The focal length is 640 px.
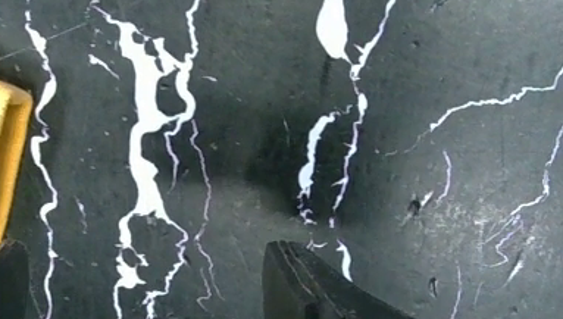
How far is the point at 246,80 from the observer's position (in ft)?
0.627

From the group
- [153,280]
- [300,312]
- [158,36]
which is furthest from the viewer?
[153,280]

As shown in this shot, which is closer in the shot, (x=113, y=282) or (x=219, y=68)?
(x=219, y=68)

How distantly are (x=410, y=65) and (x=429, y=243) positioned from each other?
0.175 ft

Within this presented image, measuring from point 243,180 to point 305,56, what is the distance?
0.042 m

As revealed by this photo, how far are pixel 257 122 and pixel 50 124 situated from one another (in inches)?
2.72

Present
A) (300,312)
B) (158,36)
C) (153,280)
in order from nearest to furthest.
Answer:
(300,312) → (158,36) → (153,280)

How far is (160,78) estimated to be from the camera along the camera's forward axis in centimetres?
19.4

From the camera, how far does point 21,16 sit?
0.637ft

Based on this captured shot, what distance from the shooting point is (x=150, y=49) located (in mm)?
192

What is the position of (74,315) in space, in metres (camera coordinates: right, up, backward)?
(-0.076, -0.057, -0.222)

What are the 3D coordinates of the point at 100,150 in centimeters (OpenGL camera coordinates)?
(-5.9, 0.3, -20.3)

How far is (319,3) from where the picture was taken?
0.600ft

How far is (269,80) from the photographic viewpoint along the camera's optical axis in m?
0.190

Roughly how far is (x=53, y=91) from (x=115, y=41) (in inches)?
1.09

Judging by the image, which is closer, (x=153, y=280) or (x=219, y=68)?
(x=219, y=68)

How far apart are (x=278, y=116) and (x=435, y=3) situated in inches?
2.06

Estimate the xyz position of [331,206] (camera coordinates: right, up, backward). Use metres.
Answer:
(0.014, -0.014, -0.199)

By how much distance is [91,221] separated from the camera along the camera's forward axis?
0.691 feet

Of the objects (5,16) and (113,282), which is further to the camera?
(113,282)

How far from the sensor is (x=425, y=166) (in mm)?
192

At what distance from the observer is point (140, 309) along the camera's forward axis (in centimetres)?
21.8

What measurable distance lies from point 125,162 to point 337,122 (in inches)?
2.69
